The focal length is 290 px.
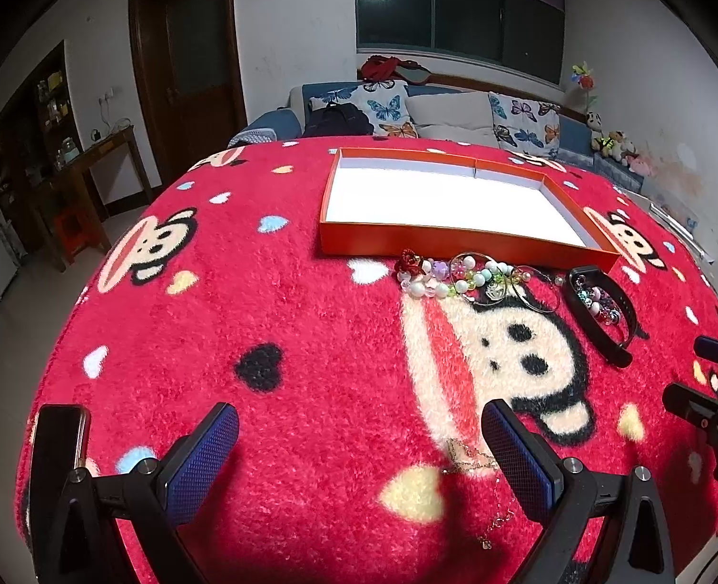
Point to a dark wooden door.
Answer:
[186,66]

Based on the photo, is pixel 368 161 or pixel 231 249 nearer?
pixel 231 249

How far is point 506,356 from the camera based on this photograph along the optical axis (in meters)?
0.16

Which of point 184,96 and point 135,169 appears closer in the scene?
point 184,96

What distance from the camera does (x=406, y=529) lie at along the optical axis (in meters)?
0.10

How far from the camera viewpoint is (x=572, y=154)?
5.416 ft

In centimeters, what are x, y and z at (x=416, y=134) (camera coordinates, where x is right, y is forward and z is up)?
(34.4, 156.6, 95.9)

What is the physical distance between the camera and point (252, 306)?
0.20m

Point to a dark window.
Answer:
(458,20)

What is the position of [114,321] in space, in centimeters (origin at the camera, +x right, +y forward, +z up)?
(-21.5, 19.0, -2.0)

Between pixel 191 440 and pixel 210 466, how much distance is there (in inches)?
0.51

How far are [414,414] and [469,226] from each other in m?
0.20

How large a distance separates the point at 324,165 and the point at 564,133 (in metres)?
2.27

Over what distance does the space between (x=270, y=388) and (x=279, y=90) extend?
212.7cm

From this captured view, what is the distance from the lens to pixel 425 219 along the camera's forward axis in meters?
0.27

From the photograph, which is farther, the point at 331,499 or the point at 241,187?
the point at 241,187

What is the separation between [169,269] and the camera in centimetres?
23.5

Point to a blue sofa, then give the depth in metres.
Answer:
(284, 124), 1.398 metres

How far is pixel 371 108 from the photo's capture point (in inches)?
59.21

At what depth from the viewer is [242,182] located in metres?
0.37
